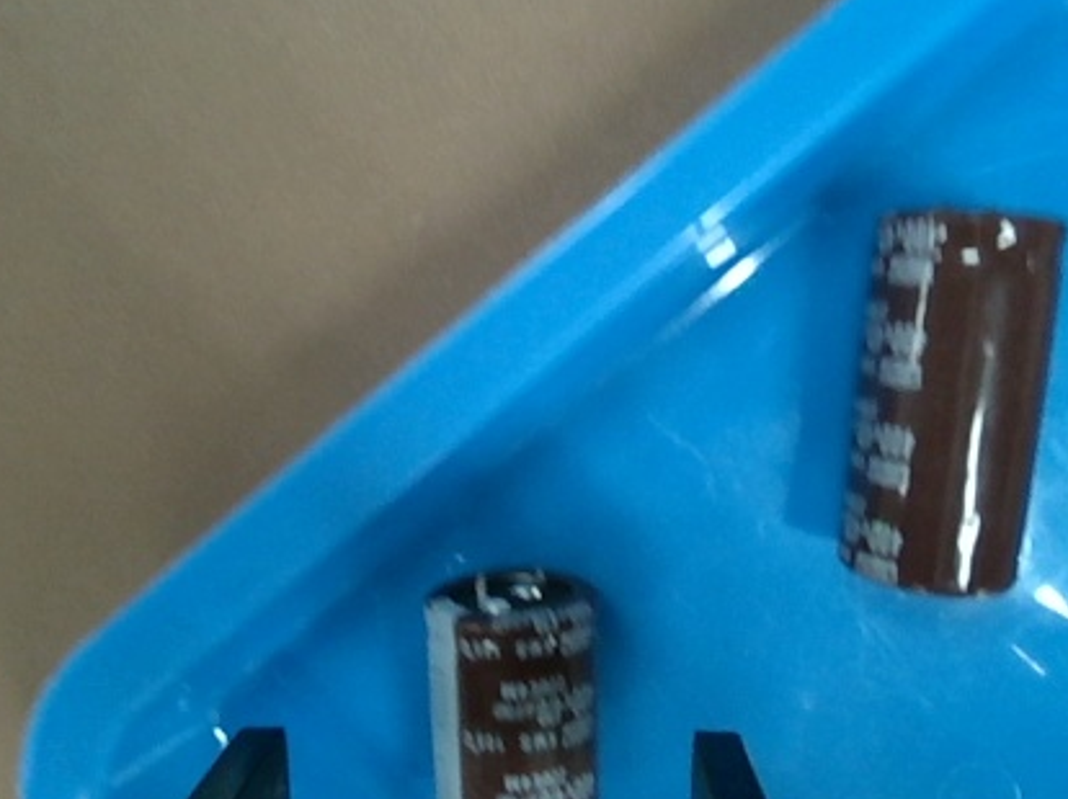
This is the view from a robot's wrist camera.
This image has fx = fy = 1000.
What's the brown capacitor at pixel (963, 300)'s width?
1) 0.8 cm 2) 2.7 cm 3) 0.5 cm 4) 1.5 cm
2
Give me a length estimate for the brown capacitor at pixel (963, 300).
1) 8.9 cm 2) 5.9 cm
2
